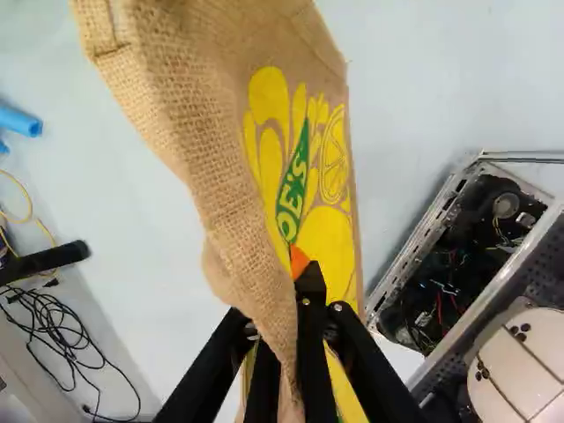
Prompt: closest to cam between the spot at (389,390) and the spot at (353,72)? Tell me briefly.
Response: Going with the spot at (389,390).

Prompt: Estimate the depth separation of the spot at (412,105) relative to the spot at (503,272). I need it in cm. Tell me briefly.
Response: Roughly 22.3 cm farther from the camera.

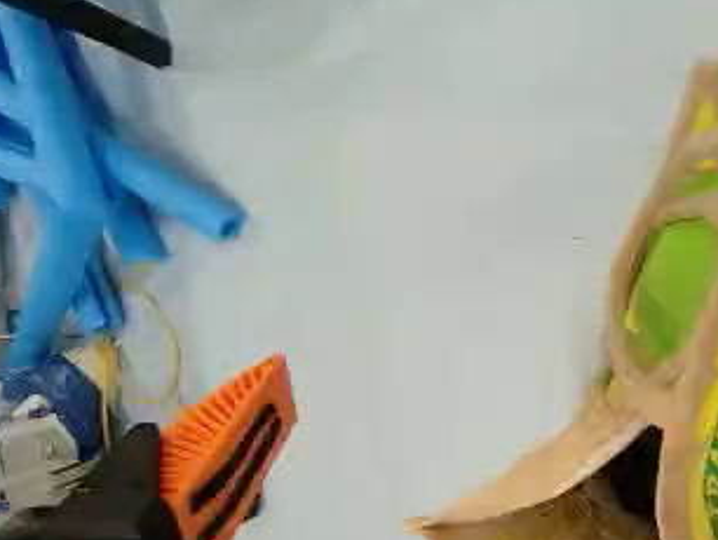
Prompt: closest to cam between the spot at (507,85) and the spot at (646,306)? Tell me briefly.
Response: Going with the spot at (646,306).

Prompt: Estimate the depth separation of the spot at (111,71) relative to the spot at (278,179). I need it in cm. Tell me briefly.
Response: Roughly 24.6 cm farther from the camera.

